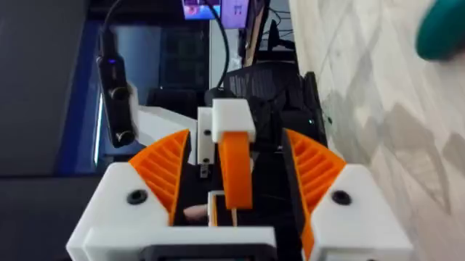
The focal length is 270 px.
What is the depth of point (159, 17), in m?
2.972
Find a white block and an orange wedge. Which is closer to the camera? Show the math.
White block: at (232, 119), depth ≈ 22.9 cm
Orange wedge: at (236, 174), depth ≈ 20.6 cm
Depths: 20.6 < 22.9
Closer: orange wedge
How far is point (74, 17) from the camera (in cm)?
240.5
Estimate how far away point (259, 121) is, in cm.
35.5
